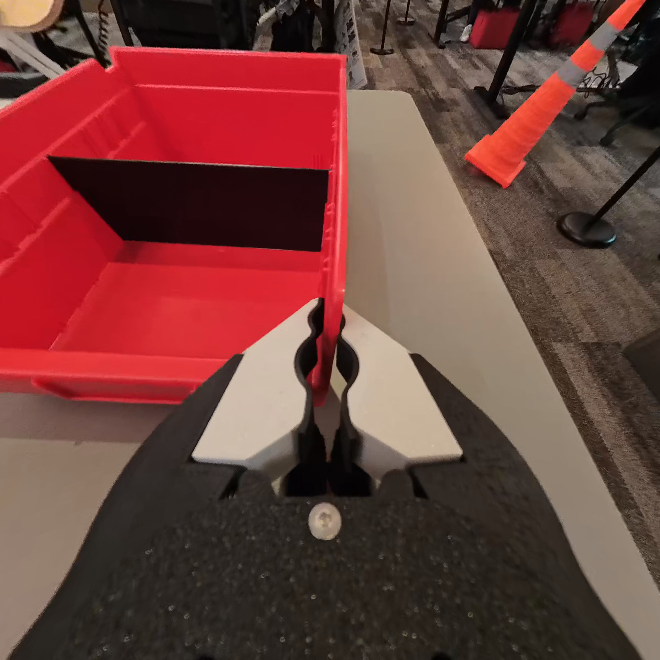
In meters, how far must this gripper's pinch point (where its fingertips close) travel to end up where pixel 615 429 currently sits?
1.135

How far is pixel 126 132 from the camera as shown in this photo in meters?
0.254

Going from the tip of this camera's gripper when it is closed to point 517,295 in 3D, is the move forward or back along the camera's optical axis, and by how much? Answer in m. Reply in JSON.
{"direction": "forward", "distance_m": 0.958}

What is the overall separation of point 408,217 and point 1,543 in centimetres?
36.5

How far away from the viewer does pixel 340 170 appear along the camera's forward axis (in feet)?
0.470

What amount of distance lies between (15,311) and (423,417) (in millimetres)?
240

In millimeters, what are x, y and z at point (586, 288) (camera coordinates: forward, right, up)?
(1131, 1050, 168)

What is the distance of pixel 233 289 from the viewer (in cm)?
22.6

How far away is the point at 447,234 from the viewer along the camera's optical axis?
27.6 centimetres

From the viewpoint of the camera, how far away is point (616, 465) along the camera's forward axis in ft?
2.540

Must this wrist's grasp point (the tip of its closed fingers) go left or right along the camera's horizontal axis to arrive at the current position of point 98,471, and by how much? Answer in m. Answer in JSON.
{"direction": "left", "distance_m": 0.129}

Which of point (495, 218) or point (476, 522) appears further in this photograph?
point (495, 218)

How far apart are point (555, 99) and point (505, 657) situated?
1922mm

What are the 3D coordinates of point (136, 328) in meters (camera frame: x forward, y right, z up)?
(0.204, -0.142, 0.001)

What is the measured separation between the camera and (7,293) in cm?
16.5

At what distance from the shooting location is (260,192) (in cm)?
20.4

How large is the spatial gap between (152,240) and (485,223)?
1.500 metres

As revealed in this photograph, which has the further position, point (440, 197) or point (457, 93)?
point (457, 93)

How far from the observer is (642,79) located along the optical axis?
187.2cm

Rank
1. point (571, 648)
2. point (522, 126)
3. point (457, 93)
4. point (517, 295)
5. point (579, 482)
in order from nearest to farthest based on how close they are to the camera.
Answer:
point (571, 648)
point (579, 482)
point (517, 295)
point (522, 126)
point (457, 93)

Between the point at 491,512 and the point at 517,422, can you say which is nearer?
the point at 491,512

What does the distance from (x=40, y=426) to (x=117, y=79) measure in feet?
0.955

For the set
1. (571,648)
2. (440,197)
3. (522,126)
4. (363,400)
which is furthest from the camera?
(522,126)

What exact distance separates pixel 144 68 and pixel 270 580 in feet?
1.244

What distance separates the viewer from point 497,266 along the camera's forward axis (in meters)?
1.199

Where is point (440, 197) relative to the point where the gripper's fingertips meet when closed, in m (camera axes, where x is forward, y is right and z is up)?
(0.159, 0.125, 0.134)

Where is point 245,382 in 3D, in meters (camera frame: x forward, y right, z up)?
(0.084, -0.026, -0.016)
